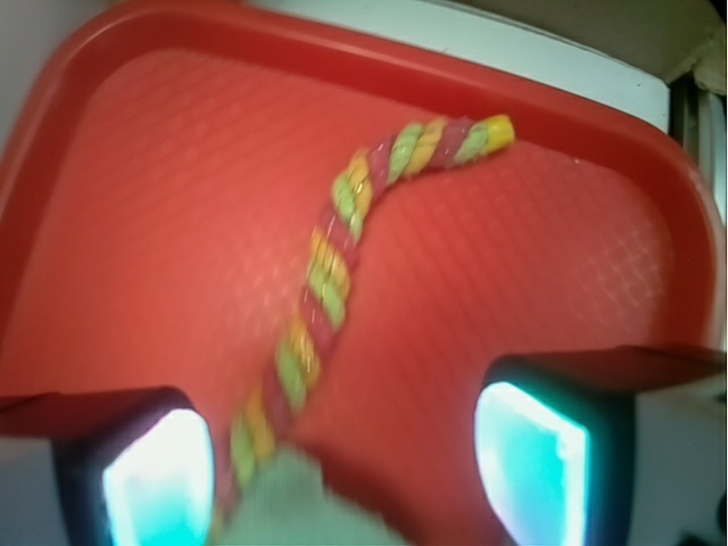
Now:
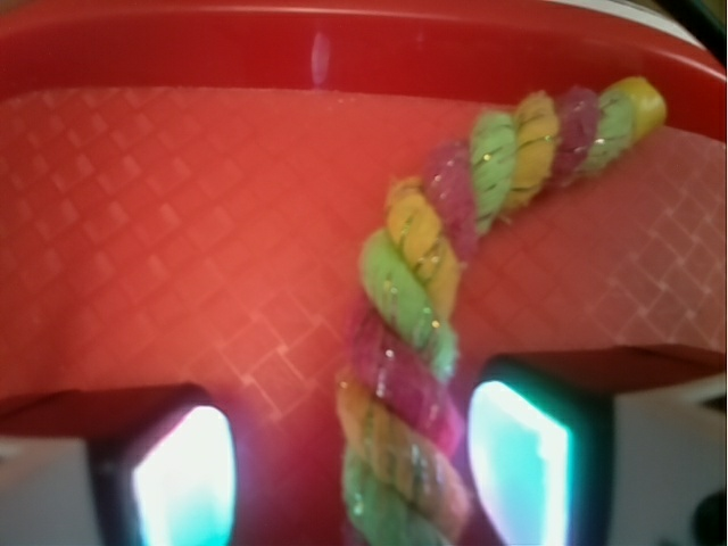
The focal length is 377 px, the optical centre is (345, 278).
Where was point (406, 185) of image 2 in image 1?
[360, 154]
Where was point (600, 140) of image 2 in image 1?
[462, 149]
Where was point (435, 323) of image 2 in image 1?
[354, 216]
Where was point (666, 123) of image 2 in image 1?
[531, 143]
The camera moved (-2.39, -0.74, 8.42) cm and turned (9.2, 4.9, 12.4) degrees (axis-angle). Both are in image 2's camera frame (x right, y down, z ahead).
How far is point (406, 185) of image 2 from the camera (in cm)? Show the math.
Match in image 1: (360, 154)
Lens distortion: small
Corrected for the turn = (360, 154) rotated by (-9.2, -4.9, -12.4) degrees = (308, 221)
Disparity in x = 308 - 406 = -98 px
Pixels from centre = 308 - 345 = -37 px
Depth = (focal length * move right - pixels from centre * move ahead) / disparity = (377 * (-2.39) - (-37) * 8.42) / (-98) = (-901.03 - (-311.54)) / (-98) = -589.49 / (-98) = 6.0 cm
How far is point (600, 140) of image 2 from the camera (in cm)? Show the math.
Match in image 1: (462, 149)
Lens distortion: too large to triangulate
Depth by eye ~ 6.6 cm
